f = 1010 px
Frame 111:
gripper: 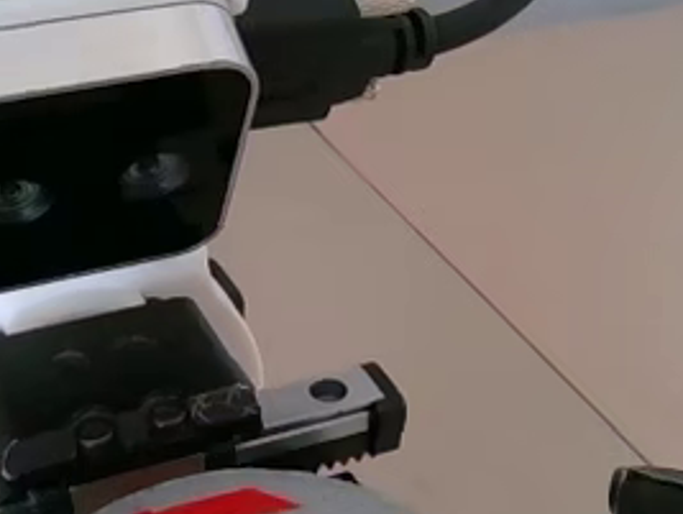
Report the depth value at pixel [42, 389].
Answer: 129mm
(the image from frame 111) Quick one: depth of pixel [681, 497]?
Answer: 93mm
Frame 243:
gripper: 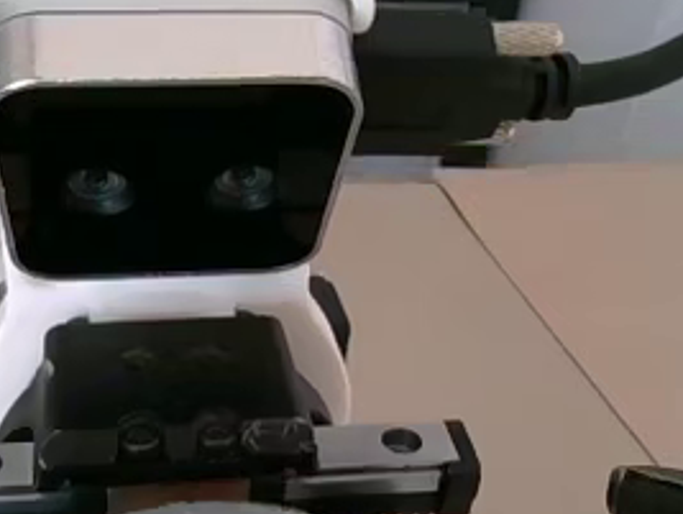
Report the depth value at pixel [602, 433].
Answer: 447mm
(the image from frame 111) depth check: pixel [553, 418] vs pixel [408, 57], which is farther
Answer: Pixel [553, 418]
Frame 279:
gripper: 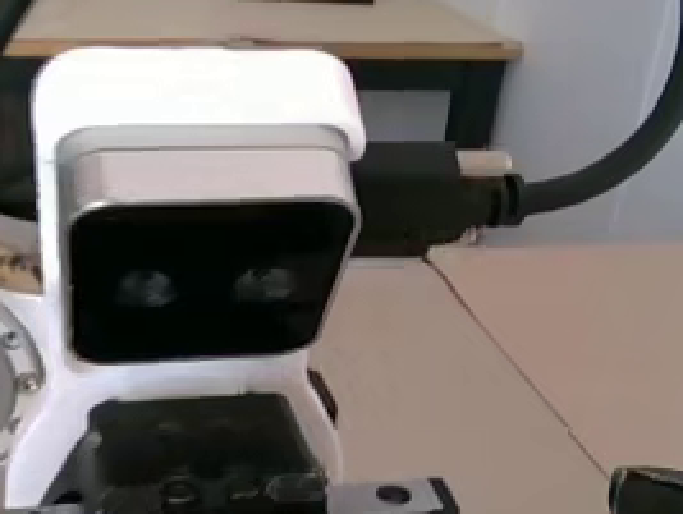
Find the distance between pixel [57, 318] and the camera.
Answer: 140mm
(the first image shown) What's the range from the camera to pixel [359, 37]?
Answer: 136mm
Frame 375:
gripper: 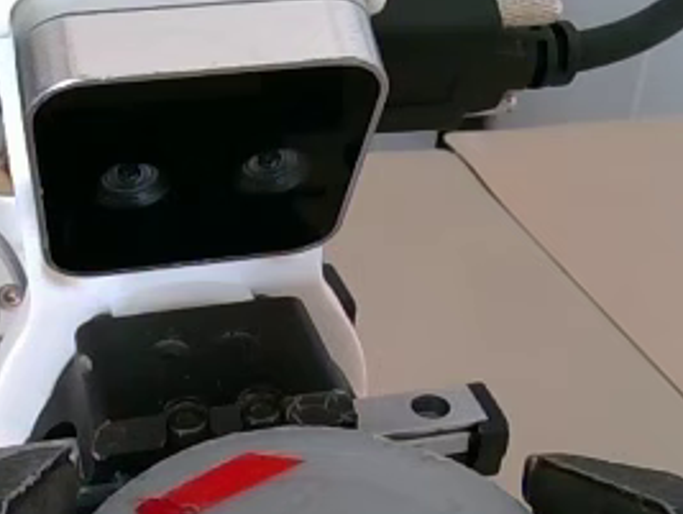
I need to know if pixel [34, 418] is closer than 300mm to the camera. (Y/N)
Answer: Y
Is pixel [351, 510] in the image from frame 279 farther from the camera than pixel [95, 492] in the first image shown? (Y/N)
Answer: Y
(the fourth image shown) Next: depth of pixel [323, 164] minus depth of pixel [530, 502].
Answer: 21mm
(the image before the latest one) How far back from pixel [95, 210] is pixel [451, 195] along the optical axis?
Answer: 37mm
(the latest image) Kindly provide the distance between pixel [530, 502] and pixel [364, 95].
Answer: 47mm
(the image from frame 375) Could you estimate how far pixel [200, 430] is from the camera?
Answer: 117mm
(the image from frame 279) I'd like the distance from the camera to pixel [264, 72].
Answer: 137mm
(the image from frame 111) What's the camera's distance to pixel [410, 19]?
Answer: 141mm
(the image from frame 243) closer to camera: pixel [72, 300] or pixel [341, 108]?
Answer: Pixel [341, 108]
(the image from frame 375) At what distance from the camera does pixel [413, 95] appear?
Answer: 136mm
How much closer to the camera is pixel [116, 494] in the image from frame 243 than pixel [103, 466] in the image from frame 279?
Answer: 20mm
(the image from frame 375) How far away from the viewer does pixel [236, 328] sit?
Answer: 137mm
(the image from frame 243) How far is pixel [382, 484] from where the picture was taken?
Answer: 129mm
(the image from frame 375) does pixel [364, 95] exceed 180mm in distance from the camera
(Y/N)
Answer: N
